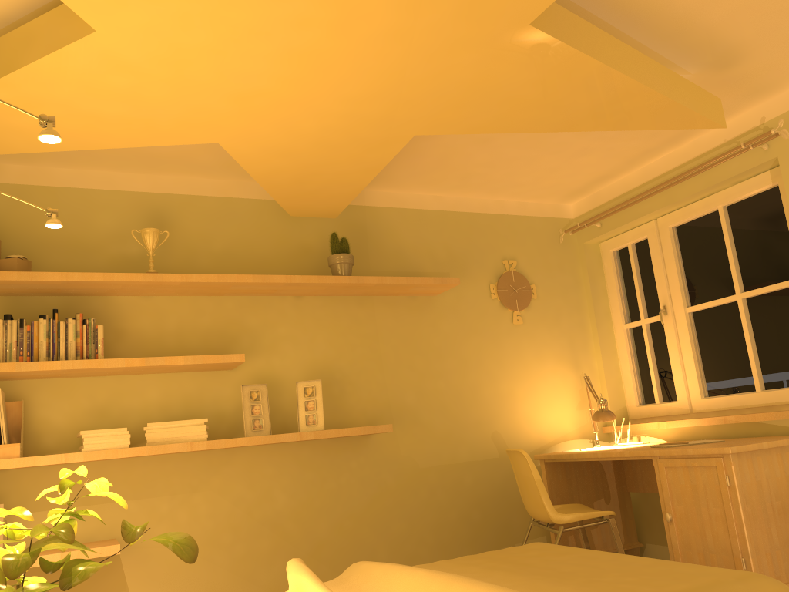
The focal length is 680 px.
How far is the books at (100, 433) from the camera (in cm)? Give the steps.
Endpoints: (78, 435), (128, 431)
Real span ≈ 23.0 cm
Span in the image = √((128 − 78)² + (435 − 431)²) = 50 px
Depth = focal length × real span / span in the image = 680 × 23.0 / 50 = 312.8 cm
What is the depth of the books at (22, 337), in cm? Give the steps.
Endpoints: (23, 318), (22, 361)
Real span ≈ 19.4 cm
Span in the image = √((23 − 22)² + (361 − 318)²) = 43 px
Depth = focal length × real span / span in the image = 680 × 19.4 / 43 = 306.8 cm
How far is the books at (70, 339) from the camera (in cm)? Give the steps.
Endpoints: (71, 318), (71, 360)
Real span ≈ 19.3 cm
Span in the image = 360 − 318 = 42 px
Depth = focal length × real span / span in the image = 680 × 19.3 / 42 = 312.5 cm
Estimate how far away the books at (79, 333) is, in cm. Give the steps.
Endpoints: (79, 313), (79, 359)
Real span ≈ 21.6 cm
Span in the image = 359 − 313 = 46 px
Depth = focal length × real span / span in the image = 680 × 21.6 / 46 = 319.3 cm
